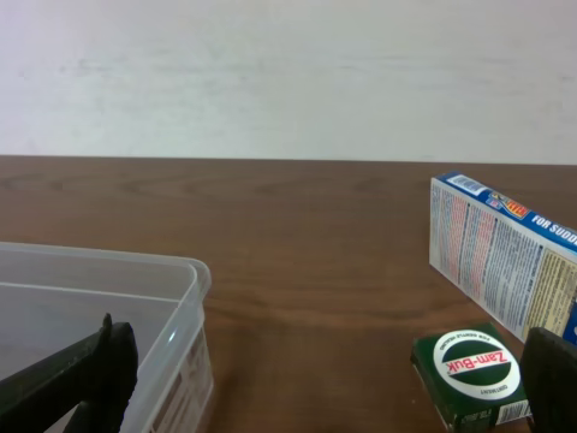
In image terms, is the small box at (549, 280) left of the end effector? Return JSON.
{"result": false}
Measure the gap from the fingertips to the container at (34, 294). [millimeters] Return JSON.
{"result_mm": 269}
If I'm looking through this camera, how far away is the small box at (549, 280)? [millimeters] Return JSON.
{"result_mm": 260}
